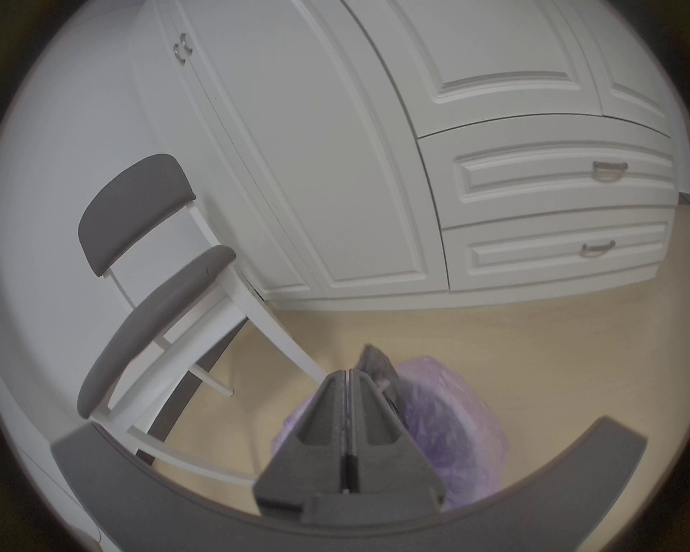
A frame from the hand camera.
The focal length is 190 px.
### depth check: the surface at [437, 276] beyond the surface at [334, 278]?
No

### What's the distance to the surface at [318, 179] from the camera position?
About 38.6 cm from the camera.

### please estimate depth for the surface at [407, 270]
Approximately 46.5 cm.

